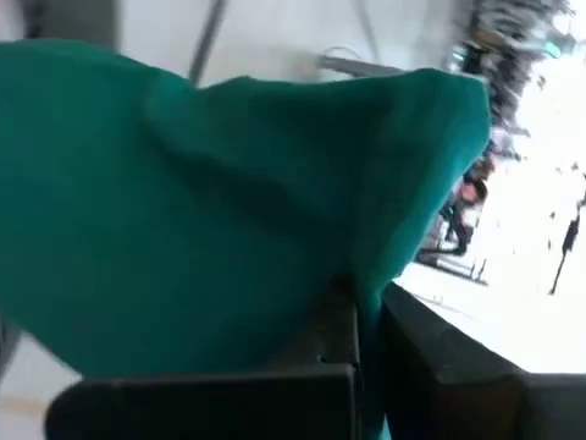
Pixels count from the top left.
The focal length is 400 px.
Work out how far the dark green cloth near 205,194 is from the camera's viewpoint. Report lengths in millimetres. Around 139 mm.
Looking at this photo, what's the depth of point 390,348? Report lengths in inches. Around 3.1 in.
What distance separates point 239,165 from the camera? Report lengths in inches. Around 5.1 in.
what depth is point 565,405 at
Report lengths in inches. Around 1.4 in.
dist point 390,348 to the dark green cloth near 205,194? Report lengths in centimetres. Around 8.6 cm.
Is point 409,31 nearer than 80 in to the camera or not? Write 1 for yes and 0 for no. 0
